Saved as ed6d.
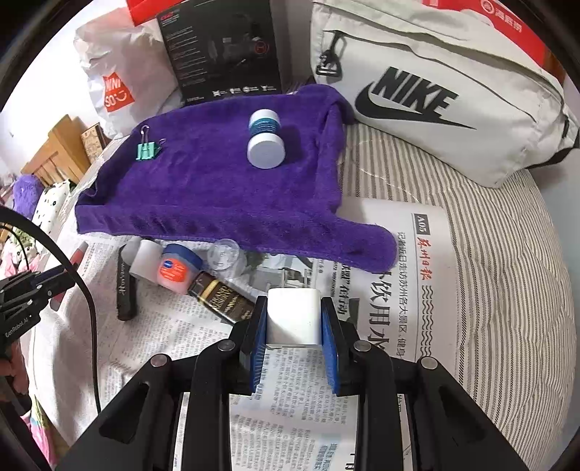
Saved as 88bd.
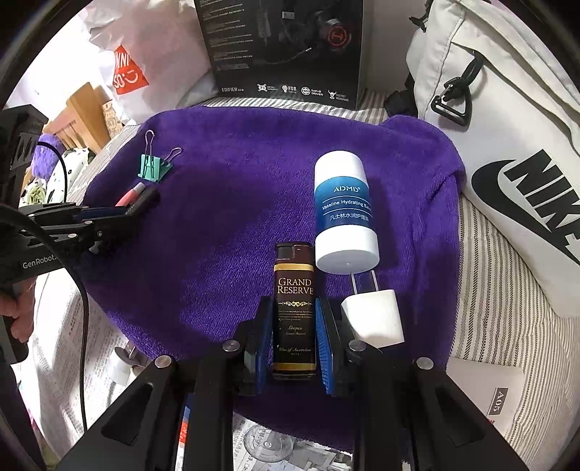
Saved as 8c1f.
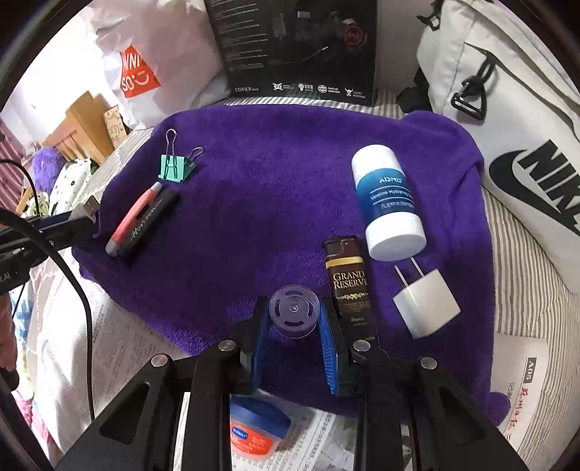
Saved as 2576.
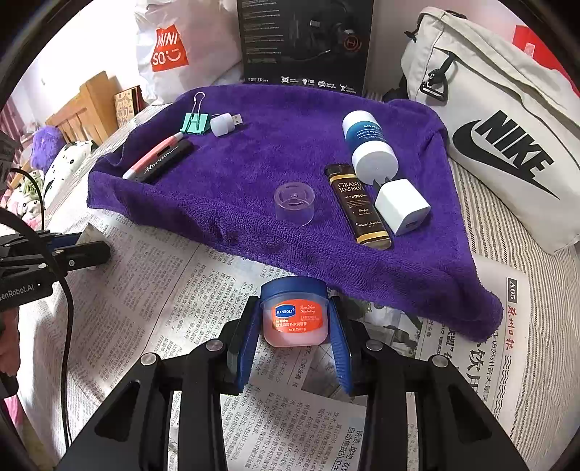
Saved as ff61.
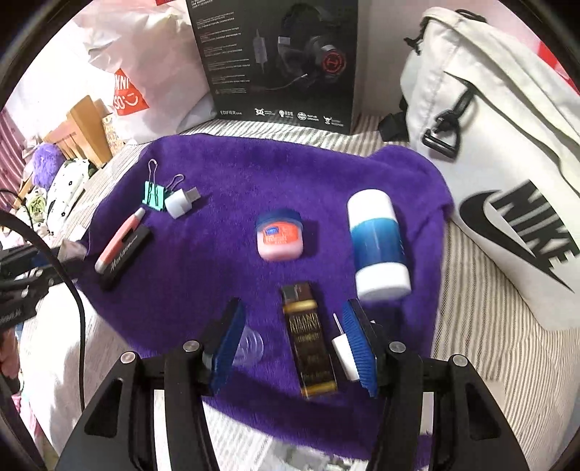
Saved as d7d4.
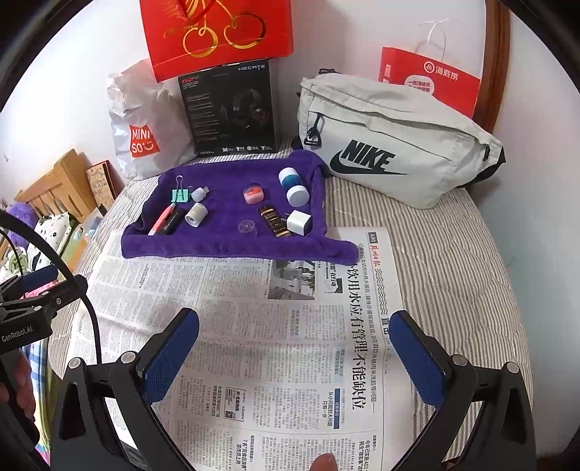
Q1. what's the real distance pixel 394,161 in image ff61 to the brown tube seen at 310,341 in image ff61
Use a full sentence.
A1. The distance from pixel 394,161 in image ff61 to the brown tube seen at 310,341 in image ff61 is 16.2 cm.

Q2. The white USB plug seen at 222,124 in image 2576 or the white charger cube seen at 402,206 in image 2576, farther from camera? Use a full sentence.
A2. Comparing the white charger cube seen at 402,206 in image 2576 and the white USB plug seen at 222,124 in image 2576, the more distant object is the white USB plug.

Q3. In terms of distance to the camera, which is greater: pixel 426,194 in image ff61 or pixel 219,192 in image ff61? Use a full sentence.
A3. In terms of distance to the camera, between pixel 426,194 in image ff61 and pixel 219,192 in image ff61 the larger belongs to pixel 219,192 in image ff61.

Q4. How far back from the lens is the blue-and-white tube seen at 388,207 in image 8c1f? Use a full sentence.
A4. From the lens, the blue-and-white tube seen at 388,207 in image 8c1f is about 11.5 cm away.

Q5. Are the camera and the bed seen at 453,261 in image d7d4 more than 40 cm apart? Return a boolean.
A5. False

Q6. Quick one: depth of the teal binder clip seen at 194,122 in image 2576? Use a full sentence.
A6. The camera depth at the teal binder clip seen at 194,122 in image 2576 is 22.1 cm.

